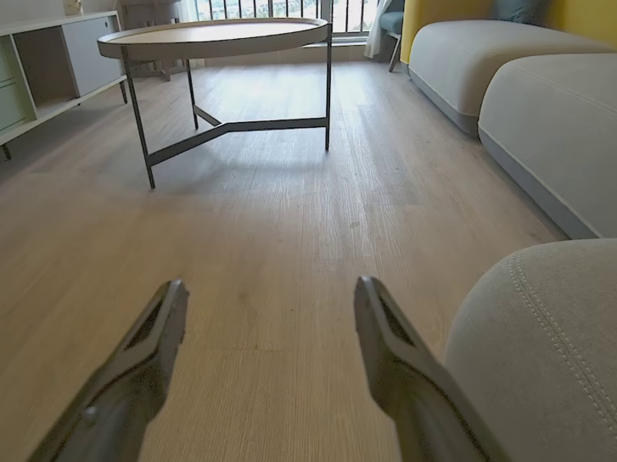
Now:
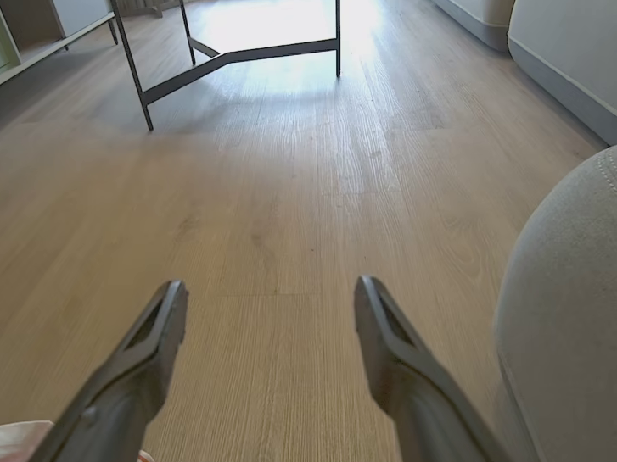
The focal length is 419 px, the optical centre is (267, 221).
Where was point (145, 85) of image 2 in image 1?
[151, 147]
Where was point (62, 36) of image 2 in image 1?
[77, 95]
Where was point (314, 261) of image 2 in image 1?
[293, 321]
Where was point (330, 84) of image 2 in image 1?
[319, 156]
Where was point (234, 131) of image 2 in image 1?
[229, 195]
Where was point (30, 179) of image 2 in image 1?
[36, 227]
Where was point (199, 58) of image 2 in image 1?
[202, 124]
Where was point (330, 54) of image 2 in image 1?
[320, 130]
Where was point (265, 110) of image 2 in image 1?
[258, 177]
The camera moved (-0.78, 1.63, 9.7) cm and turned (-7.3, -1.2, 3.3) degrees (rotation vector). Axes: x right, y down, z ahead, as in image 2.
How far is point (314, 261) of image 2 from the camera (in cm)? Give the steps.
Same point in image 1: (293, 321)
Lens distortion: small
Without the rotation = (293, 321) rotated by (7.3, 1.2, -3.3) degrees = (305, 264)
Parallax in x = 305 − 314 = -9 px, too small to triangulate
Estimated depth ≈ 75.7 cm
